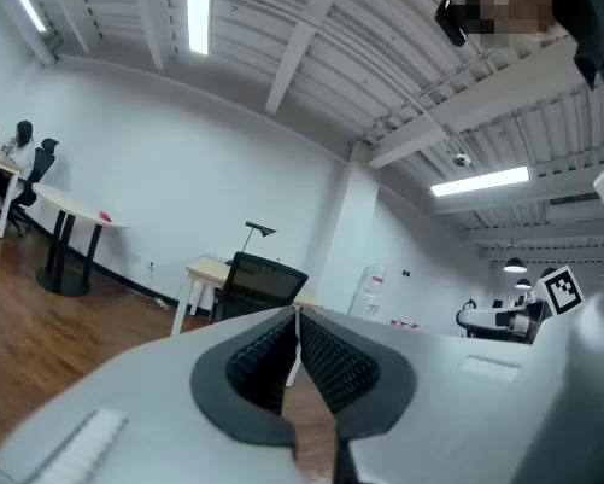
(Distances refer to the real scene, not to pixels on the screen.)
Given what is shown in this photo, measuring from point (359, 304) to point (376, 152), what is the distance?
2.23 m

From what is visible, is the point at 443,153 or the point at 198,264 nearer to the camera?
the point at 198,264

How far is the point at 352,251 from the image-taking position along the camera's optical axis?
95.64 inches

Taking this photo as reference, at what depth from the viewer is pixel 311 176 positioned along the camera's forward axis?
2402 mm

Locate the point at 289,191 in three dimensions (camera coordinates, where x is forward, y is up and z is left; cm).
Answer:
(230.4, 66.8, 15.8)

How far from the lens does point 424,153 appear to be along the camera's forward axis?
87.46 inches

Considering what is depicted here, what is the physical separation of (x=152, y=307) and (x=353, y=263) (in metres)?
2.51

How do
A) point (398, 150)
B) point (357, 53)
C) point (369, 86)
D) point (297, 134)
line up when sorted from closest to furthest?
point (357, 53), point (369, 86), point (398, 150), point (297, 134)

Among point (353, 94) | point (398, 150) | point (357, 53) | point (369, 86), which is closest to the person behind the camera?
point (357, 53)

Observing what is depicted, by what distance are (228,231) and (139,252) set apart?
1.13 metres

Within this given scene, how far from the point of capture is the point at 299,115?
7.155 feet

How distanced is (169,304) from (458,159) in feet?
11.95

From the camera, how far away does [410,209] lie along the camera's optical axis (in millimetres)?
3152

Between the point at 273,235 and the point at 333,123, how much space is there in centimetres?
186.3

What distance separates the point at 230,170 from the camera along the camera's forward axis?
2007 mm

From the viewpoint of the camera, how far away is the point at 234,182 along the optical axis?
2.04 metres

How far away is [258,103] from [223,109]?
48.4 centimetres

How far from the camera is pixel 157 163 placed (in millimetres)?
1669

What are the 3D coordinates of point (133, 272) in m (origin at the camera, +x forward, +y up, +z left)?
(1.671, -0.427, 1.990)

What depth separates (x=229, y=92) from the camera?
180.0cm

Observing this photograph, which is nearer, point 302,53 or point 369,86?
point 302,53

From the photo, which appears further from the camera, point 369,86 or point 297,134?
point 297,134

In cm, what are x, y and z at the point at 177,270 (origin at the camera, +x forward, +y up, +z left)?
(187.8, -37.8, 145.2)
